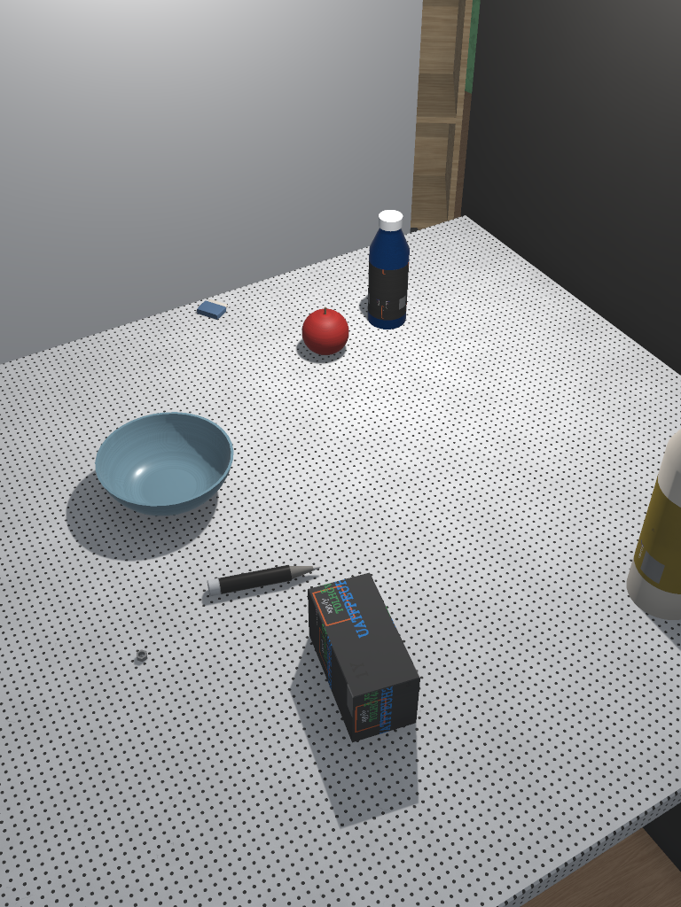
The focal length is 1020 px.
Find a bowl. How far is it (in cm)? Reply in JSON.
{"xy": [165, 462], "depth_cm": 115.9}
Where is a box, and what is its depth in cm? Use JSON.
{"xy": [363, 657], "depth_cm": 88.5}
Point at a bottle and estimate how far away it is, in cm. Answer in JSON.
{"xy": [388, 273], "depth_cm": 129.6}
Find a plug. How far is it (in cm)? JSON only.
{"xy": [212, 309], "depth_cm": 137.4}
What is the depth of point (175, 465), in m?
1.157
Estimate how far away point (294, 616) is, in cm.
100.6
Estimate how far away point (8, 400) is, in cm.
124.8
